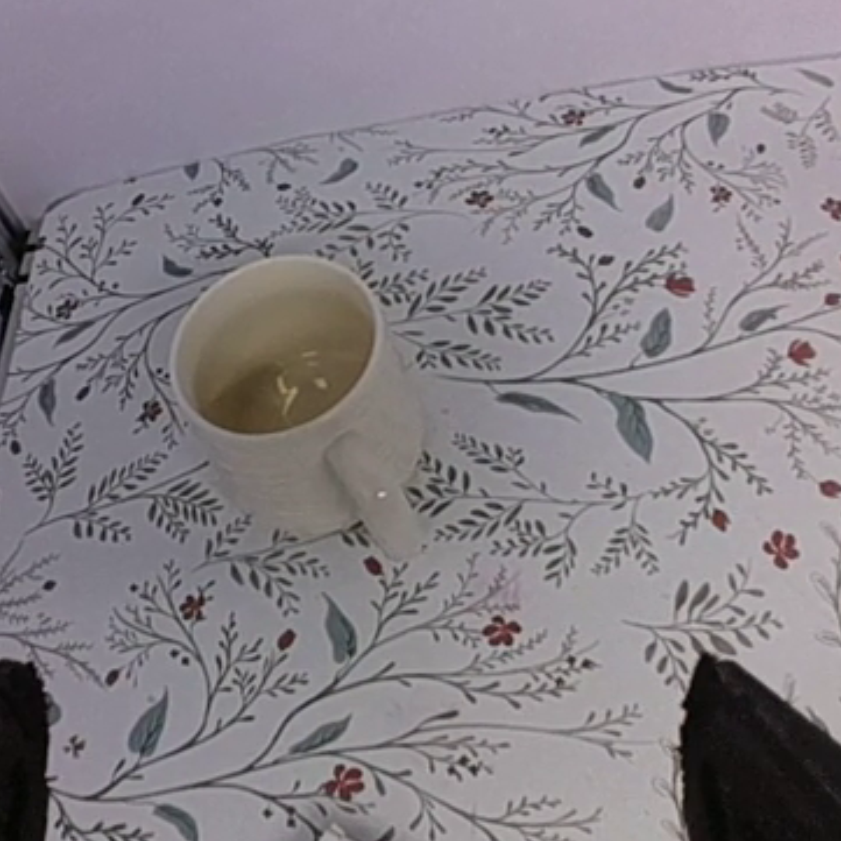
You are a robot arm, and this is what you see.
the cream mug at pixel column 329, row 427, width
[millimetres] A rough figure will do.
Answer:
about 88 mm
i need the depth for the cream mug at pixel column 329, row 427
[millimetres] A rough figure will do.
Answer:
about 291 mm
